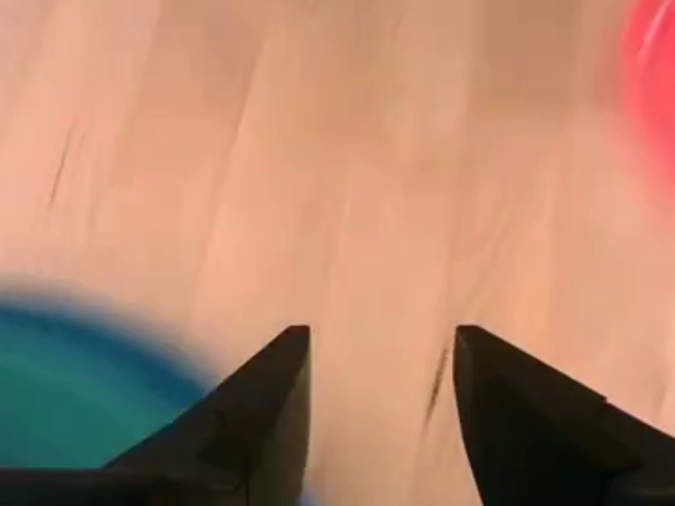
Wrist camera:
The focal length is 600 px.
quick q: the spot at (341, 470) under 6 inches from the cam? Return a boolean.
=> False
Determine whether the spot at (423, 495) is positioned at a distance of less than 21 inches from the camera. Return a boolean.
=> True
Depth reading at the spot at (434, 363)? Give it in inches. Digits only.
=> 9.3
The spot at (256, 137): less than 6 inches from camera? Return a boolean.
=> False
